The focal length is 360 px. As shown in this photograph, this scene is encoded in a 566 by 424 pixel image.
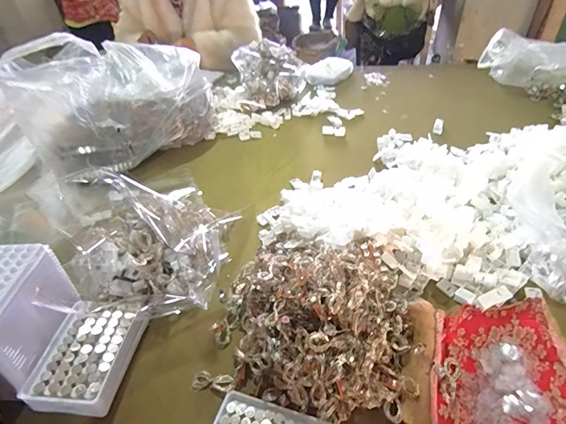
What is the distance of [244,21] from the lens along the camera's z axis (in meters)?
1.27

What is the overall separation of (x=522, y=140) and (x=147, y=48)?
2.927ft

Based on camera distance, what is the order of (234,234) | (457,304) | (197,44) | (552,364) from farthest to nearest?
(197,44)
(234,234)
(457,304)
(552,364)

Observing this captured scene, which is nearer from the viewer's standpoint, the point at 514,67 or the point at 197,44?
the point at 514,67

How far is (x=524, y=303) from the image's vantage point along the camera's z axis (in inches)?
18.79

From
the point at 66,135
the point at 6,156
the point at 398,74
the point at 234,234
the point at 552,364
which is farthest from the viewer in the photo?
the point at 398,74

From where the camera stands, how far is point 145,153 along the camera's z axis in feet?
2.65

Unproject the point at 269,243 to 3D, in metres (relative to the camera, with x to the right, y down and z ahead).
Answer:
(-0.021, 0.052, 0.607)

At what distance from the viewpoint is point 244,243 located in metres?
0.64

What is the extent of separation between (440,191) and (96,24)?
7.869ft

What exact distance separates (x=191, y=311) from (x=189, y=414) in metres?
0.14

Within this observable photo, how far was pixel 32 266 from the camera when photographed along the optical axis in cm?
45.0

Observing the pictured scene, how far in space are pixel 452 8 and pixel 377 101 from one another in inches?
71.53

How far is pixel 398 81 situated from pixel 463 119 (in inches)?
11.43

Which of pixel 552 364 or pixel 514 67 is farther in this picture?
pixel 514 67

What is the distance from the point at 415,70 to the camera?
116.6 cm

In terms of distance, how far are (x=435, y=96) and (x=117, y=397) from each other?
99.6 centimetres

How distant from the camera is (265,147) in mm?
866

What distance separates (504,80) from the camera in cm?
100.2

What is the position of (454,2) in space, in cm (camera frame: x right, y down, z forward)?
(111.0, -135.7, 231.4)

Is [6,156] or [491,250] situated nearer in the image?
[491,250]

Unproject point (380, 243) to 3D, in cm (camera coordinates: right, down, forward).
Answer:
(14.7, 4.7, 54.3)

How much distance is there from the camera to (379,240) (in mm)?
543
